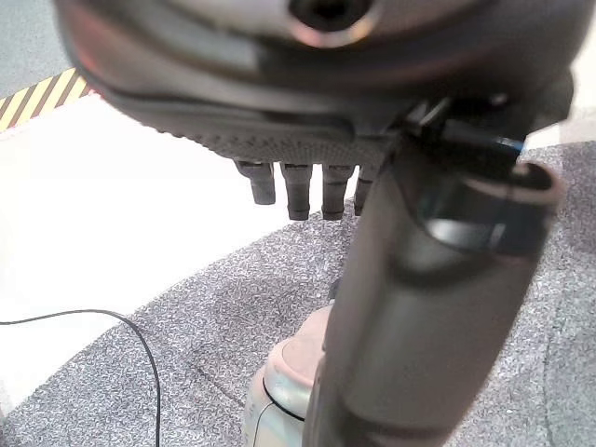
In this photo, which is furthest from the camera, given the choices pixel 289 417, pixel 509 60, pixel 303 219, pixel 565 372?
pixel 565 372

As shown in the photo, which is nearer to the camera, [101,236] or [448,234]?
[448,234]

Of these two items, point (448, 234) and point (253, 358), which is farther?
point (253, 358)

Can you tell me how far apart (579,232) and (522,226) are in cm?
58.9

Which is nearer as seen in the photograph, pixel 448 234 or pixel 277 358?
pixel 448 234

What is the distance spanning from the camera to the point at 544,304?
461mm

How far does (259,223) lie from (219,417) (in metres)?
0.340

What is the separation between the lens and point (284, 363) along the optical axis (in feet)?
0.558

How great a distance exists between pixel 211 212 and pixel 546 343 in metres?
0.610

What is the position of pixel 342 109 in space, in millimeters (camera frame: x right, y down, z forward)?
(6, -24, 55)

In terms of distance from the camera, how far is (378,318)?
0.063m

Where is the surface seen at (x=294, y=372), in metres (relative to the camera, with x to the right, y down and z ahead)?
(-0.010, 0.081, 0.164)

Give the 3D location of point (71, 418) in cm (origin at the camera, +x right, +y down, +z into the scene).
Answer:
(-42.6, 33.0, 49.3)

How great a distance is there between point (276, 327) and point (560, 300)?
0.474m

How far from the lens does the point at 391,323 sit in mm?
61

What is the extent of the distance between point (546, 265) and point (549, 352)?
0.139 m

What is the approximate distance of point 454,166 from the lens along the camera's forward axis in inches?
2.10

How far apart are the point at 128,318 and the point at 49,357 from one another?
16.4 cm

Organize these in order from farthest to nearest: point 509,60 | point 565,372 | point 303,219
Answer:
point 565,372 → point 303,219 → point 509,60

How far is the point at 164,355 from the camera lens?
0.498 m

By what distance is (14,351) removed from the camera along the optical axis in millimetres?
514

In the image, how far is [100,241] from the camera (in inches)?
20.95

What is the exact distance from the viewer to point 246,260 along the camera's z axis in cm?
51.1
